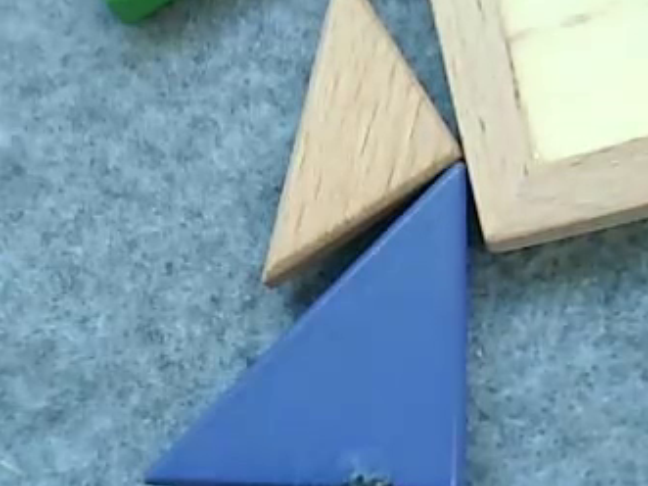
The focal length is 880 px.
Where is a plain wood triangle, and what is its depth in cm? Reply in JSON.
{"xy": [374, 142], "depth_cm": 12.5}
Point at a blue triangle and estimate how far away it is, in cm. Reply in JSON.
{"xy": [353, 396], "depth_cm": 12.2}
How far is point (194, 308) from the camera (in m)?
0.14
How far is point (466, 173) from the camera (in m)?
0.12
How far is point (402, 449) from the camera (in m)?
0.12
